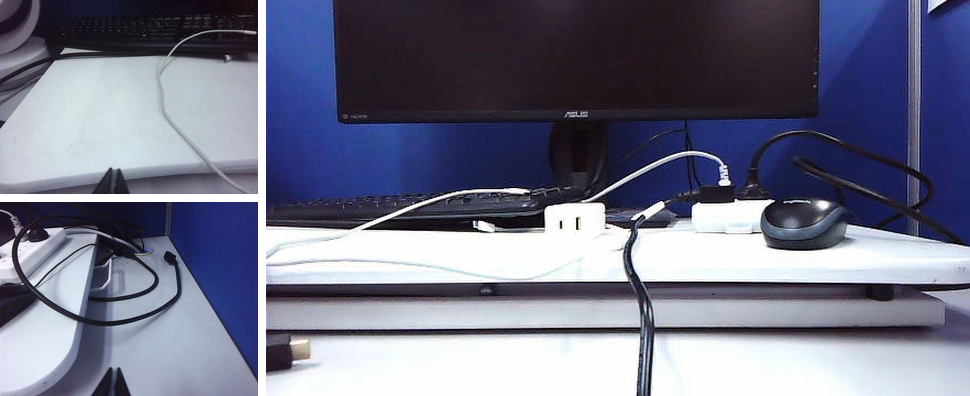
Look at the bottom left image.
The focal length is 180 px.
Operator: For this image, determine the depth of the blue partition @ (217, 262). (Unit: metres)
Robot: 0.278 m
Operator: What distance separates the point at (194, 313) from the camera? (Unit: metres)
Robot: 0.298 m
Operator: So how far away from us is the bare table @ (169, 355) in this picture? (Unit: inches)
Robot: 9.4 in
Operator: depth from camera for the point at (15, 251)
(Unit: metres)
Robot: 0.234 m
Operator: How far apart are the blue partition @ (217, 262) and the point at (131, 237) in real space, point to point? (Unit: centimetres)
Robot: 31.0 cm
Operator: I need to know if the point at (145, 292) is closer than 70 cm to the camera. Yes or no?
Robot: Yes
